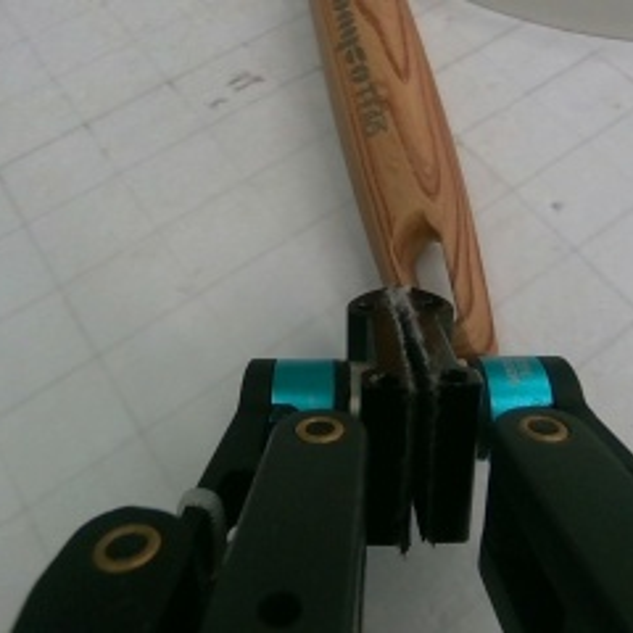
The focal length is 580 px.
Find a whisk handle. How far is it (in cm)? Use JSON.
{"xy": [396, 146], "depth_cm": 11.7}
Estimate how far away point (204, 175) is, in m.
0.135
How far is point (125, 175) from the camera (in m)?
0.136
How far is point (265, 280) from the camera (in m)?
0.122
